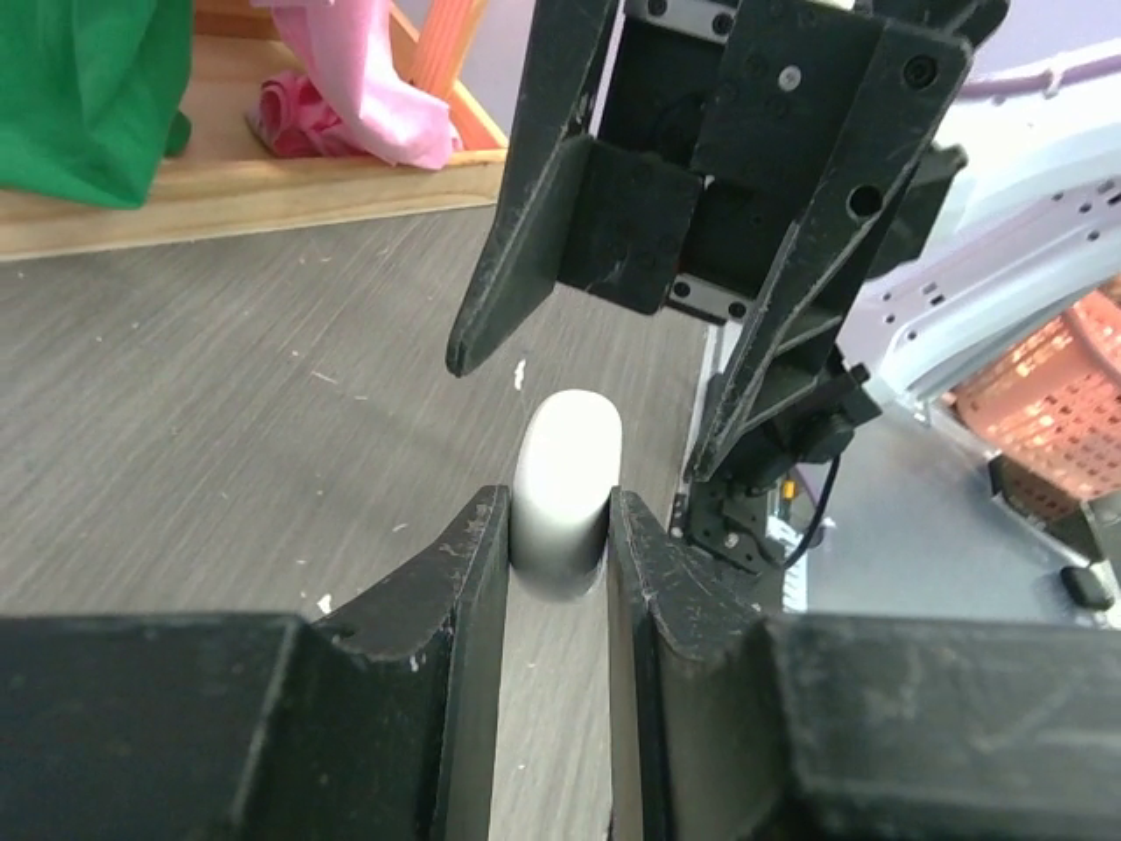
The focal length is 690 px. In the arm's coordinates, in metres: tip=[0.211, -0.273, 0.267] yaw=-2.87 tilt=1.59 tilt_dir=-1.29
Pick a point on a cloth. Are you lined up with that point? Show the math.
Cloth: pixel (352, 106)
Where the gripper would land if lowered vertically: (550, 501)
Offset right in the image ≈ -0.084 m
Offset up in the image ≈ 0.327 m
Image right, in the arm's axes = (cos(yaw), sin(yaw)) = (cos(-2.87), sin(-2.87)) = (-0.963, -0.268)
Image up, in the arm's axes = (-sin(yaw), cos(yaw)) = (0.268, -0.963)
Move = offset right · image right + offset up · image up = -0.084 · (-0.963, -0.268) + 0.327 · (0.268, -0.963) = (0.169, -0.292) m
Target = tip + move = (0.211, -0.273) + (0.169, -0.292) = (0.380, -0.565) m
Distance to move = √(0.169² + (-0.292)²) = 0.337 m
Lined up (within 0.02 m)? 0.337 ≥ 0.02, so no
